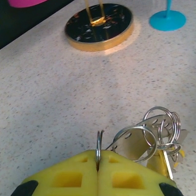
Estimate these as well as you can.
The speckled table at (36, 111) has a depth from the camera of 33 centimeters.
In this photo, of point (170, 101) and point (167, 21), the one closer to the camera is point (170, 101).
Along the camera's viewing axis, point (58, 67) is 39 centimeters out.
